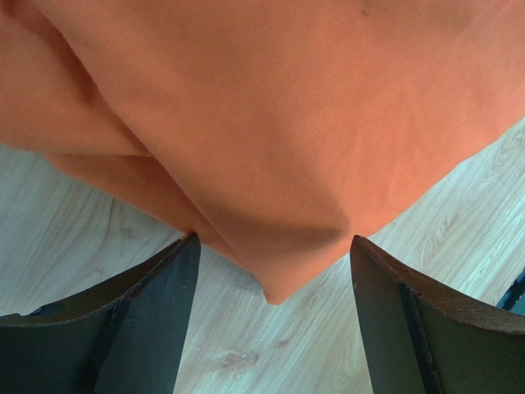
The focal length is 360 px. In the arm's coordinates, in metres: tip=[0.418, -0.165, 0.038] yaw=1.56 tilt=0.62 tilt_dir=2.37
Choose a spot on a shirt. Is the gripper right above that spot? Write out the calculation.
Shirt: at (283, 148)
Going straight down, the gripper lands at: (275, 245)
Gap right in the picture: about -0.002 m
Gap up in the picture: about 0.046 m
Picture right, in the arm's axes = (cos(yaw), sin(yaw)) = (cos(1.56), sin(1.56)) = (0.011, 1.000)
Picture up, in the arm's axes = (-sin(yaw), cos(yaw)) = (-1.000, 0.011)
Move = gap right * picture right + gap up * picture up = -0.002 * (0.011, 1.000) + 0.046 * (-1.000, 0.011) = (-0.046, -0.001) m
Goal = tip + move = (0.418, -0.165) + (-0.046, -0.001) = (0.372, -0.166) m
Length of the move = sqrt((-0.046)^2 + (-0.001)^2) = 0.046 m
Lined up (within 0.02 m)? 0.046 >= 0.02, so no
